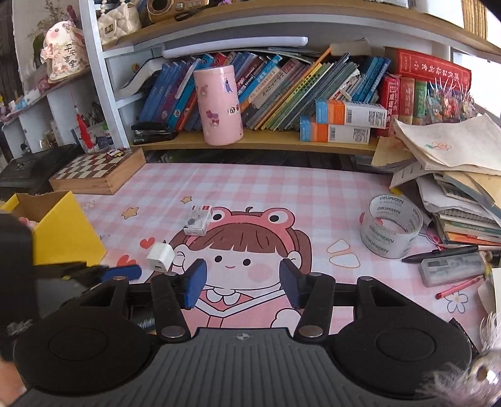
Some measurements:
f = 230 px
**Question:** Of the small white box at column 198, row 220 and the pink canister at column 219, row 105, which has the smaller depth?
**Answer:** That's the small white box.

